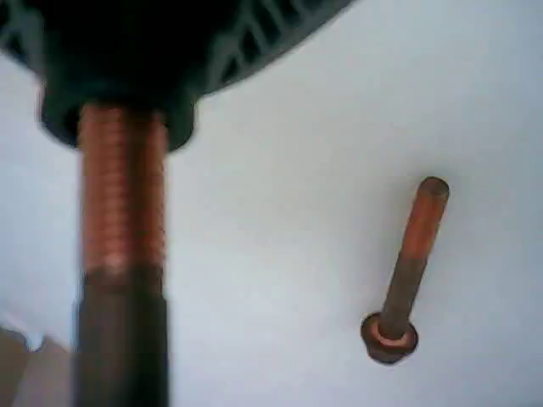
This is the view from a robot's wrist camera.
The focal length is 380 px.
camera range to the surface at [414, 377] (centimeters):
22
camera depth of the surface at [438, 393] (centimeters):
22
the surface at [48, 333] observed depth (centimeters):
23
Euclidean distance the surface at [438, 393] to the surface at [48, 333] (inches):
9
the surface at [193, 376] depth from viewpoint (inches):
9
